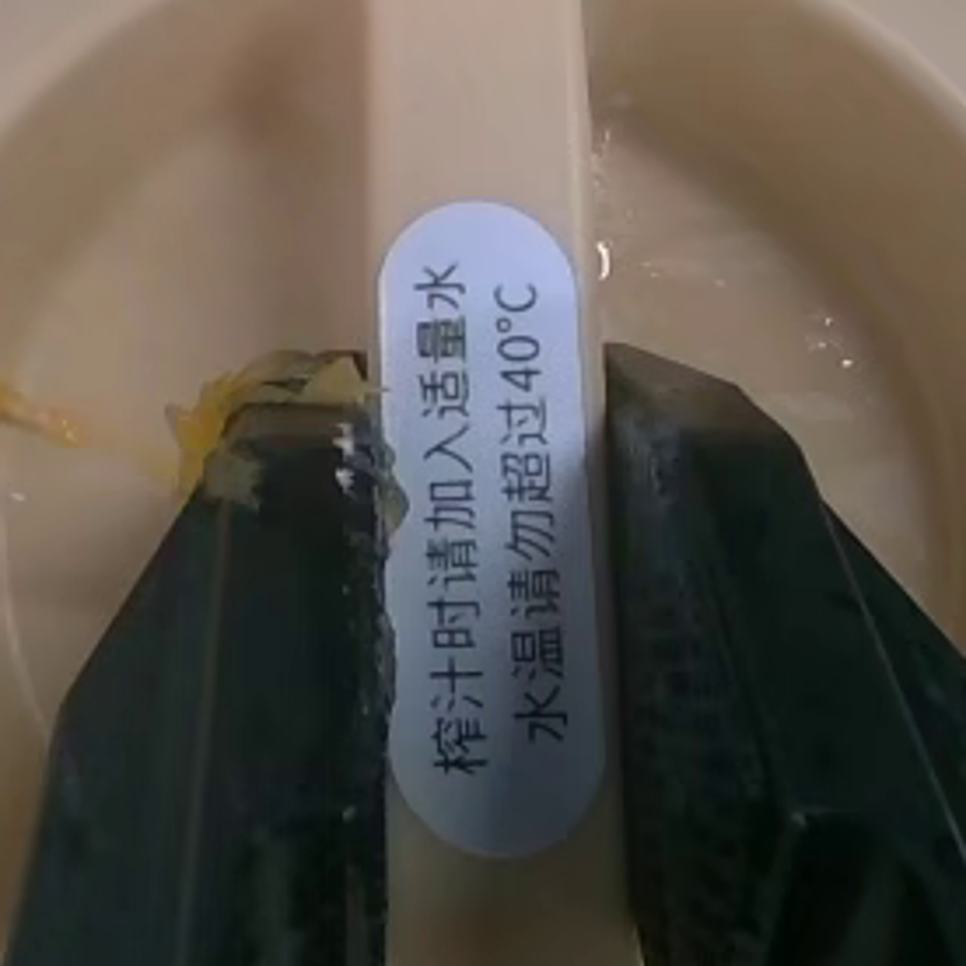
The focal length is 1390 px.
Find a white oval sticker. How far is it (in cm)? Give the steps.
Position in the image: (495, 614)
Opposite edges: (483, 203), (499, 854)
Span in the image = sqrt((499 - 483)**2 + (854 - 203)**2) = 651 px
Real span ~ 4.2 cm
Depth = focal length * real span / span in the image = 1390 * 4.2 / 651 = 9.0 cm
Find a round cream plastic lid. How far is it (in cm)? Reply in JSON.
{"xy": [876, 141], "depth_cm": 11.0}
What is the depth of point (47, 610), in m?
0.107
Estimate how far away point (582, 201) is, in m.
0.096
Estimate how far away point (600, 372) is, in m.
0.091
